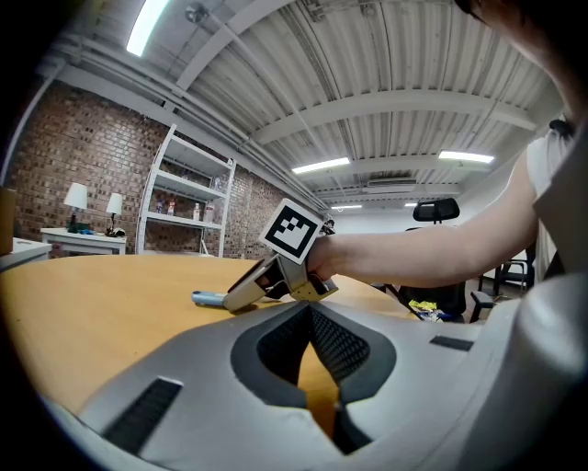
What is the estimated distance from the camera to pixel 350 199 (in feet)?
16.664

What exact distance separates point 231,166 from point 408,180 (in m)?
4.557

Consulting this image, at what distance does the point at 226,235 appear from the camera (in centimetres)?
238.7

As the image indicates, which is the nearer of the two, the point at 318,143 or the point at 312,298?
the point at 312,298

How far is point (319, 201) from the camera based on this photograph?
5.281m

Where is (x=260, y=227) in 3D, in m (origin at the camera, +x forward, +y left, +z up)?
(3.187, 1.073, 0.075)

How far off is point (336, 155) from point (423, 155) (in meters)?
2.137

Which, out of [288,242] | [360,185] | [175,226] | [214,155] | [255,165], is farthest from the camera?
[360,185]

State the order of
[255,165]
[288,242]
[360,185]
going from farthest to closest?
[360,185] > [255,165] > [288,242]

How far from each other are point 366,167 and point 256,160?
2648mm

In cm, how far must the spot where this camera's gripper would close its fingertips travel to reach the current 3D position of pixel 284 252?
9.2

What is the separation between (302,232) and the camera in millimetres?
197

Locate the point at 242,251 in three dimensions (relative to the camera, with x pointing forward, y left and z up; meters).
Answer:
(2.700, 1.315, -0.428)

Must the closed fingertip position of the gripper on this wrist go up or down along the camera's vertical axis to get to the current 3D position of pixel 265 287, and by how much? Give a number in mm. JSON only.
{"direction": "down", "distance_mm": 35}

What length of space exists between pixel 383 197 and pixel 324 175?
2.592 metres

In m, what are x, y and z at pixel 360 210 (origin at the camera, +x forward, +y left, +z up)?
(5.151, -2.100, 0.795)

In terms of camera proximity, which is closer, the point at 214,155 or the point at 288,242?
the point at 288,242

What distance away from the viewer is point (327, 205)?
564.4 centimetres

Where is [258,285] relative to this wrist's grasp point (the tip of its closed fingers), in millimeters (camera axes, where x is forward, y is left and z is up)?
(88, 80, -30)

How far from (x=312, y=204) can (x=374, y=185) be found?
2.433 m

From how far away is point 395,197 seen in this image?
4571mm

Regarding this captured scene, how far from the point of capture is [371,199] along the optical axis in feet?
16.052

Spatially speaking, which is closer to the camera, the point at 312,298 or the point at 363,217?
the point at 312,298

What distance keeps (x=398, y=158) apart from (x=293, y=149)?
253.1 cm

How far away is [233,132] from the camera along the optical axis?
2.063 metres

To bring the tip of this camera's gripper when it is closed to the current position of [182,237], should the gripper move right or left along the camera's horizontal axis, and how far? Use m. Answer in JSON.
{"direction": "left", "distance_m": 1.829}

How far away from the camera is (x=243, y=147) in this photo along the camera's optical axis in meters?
2.363
